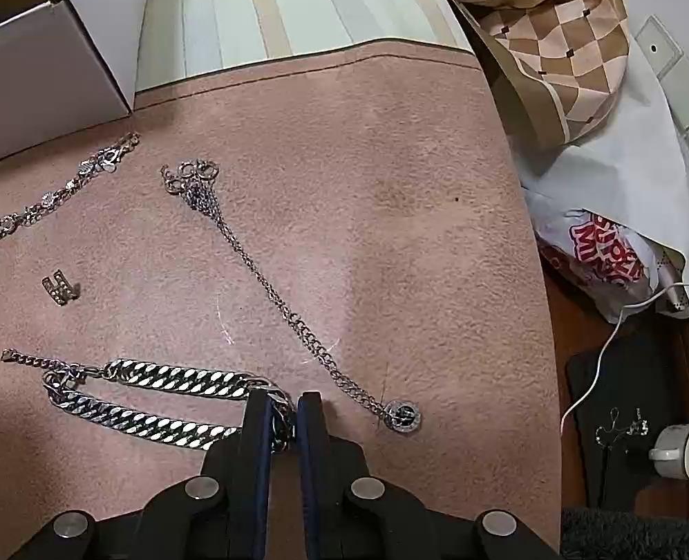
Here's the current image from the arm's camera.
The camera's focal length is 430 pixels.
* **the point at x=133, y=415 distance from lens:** 4.9 inches.
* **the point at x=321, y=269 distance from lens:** 5.7 inches.
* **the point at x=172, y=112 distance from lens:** 6.4 inches.
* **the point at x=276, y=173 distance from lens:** 6.1 inches.
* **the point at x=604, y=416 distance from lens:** 21.2 inches.
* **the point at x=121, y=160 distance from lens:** 6.0 inches.
